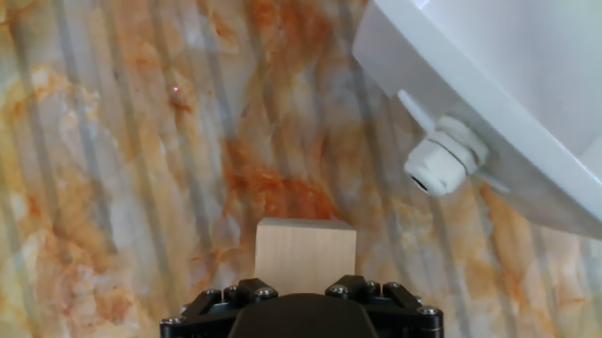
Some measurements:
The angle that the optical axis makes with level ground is 90°.
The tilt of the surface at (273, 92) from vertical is 90°.
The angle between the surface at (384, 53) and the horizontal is 90°.
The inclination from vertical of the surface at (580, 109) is 88°.
